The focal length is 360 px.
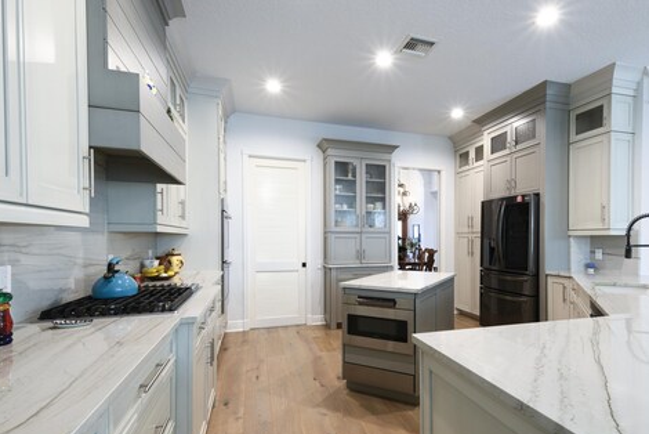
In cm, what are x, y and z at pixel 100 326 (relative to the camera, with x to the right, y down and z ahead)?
(-84, 42, 146)

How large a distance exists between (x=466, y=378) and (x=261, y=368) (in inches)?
109

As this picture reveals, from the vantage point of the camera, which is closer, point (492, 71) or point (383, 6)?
point (383, 6)

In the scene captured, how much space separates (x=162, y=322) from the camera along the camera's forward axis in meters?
1.51

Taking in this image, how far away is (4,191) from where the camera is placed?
0.98m

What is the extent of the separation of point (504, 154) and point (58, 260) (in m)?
4.10

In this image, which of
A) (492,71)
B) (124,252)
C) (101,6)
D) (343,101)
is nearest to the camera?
(101,6)

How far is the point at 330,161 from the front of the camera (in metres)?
4.66

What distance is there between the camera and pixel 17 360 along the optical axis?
110 centimetres

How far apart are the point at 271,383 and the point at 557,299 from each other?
8.93 feet

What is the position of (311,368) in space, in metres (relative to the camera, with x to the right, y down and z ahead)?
(-0.10, 1.37, 3.19)

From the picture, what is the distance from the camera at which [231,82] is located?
3.81 m

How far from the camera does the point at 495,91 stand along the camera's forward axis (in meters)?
3.70

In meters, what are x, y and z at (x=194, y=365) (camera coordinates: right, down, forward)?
(-0.59, 0.69, 1.69)

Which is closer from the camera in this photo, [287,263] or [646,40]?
[646,40]

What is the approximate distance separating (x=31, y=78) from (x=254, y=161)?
365 cm

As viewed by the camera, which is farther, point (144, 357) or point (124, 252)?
point (124, 252)

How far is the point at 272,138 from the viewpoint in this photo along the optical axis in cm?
478

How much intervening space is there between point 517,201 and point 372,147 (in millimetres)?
1938

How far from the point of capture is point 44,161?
117 cm

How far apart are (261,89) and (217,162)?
94 centimetres

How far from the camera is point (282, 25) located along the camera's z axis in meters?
2.78

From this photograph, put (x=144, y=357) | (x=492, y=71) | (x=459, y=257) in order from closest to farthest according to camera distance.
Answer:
(x=144, y=357) < (x=492, y=71) < (x=459, y=257)
